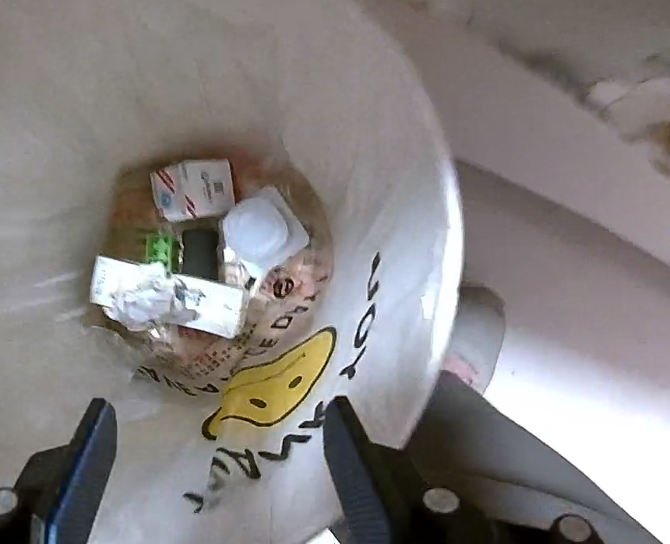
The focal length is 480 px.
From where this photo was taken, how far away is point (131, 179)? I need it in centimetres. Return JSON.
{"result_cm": 37.7}
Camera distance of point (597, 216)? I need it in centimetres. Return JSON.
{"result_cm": 39.1}
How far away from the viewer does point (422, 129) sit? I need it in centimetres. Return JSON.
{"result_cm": 15.7}
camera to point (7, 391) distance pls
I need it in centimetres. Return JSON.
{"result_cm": 19.9}
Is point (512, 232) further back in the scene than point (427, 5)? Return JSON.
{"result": true}
